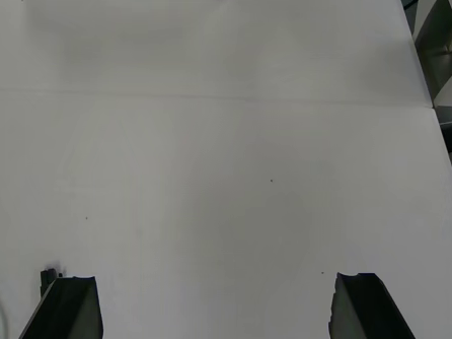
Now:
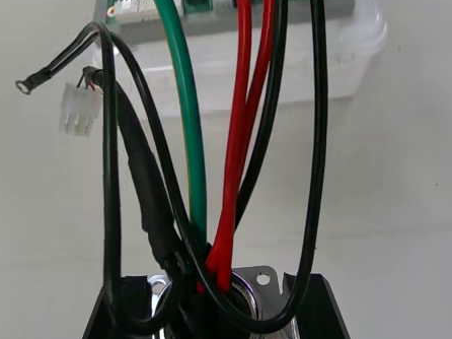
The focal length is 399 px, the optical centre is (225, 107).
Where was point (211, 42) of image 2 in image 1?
out of view
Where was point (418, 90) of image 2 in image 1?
[283, 0]
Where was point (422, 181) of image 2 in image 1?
[270, 66]
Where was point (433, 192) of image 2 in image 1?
[277, 75]
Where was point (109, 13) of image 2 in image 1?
out of view
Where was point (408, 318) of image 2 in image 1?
[237, 160]
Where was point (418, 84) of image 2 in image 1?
out of view
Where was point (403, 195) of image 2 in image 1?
[253, 74]
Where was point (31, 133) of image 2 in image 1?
out of view
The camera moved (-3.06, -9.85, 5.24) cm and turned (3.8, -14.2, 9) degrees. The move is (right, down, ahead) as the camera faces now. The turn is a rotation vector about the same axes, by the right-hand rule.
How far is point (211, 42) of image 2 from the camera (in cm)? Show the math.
Match in image 1: out of view, so can't triangulate
Estimated depth ≈ 30.4 cm
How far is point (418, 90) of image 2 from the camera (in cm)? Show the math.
Match in image 1: (283, 0)
Lens distortion: small
With the camera's turn undone = (283, 0) rotated by (-3.8, 14.2, -9) degrees = (371, 6)
Parallax in y = 6 - 90 = -84 px
Pixels from centre = 6 - 107 = -101 px
Depth = (focal length · move down - pixels from centre · move ahead) / parallax = (399 · (-9.85) - (-101) · 5.24) / (-84) = (-3930.15 - (-529.24)) / (-84) = -3400.91 / (-84) = 40.5 cm
